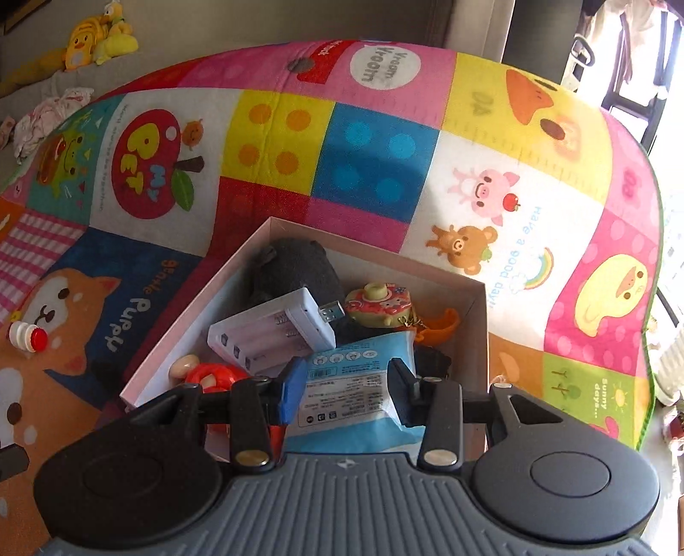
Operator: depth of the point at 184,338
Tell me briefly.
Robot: Looks like 7.2 inches.
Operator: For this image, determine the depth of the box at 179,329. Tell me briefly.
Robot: Its depth is about 7.0 inches.
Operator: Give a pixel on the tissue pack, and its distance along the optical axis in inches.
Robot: 364,385, 6.5 inches
